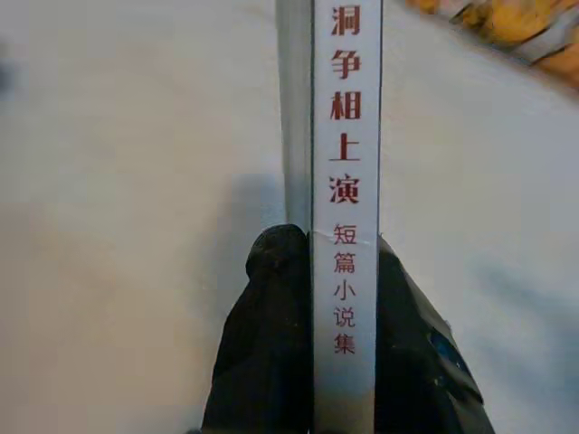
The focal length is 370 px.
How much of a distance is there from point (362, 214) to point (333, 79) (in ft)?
0.07

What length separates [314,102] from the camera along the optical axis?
6.2 cm

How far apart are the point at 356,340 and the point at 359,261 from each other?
0.042 ft

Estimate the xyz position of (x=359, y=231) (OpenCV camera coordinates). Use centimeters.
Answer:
(1.1, 0.2, 6.1)

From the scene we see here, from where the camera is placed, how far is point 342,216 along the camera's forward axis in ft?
0.20

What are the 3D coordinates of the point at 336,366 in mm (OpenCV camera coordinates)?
(7, 24, 61)

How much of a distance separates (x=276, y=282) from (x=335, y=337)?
0.053 ft

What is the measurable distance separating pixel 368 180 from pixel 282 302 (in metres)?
0.03

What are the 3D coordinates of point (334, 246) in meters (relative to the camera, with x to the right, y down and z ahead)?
(0.007, 0.004, 0.061)

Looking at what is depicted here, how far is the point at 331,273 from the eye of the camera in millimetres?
61

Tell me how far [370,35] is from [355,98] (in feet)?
0.04

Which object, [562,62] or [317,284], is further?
[562,62]

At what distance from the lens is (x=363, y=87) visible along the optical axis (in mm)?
61

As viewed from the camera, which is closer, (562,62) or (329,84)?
(329,84)

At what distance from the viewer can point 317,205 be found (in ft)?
0.20

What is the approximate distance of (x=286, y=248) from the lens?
0.08 meters

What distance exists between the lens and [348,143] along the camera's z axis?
6.2cm

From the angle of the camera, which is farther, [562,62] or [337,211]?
[562,62]

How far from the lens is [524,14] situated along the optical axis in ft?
1.78

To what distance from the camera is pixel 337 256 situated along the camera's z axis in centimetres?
6.1
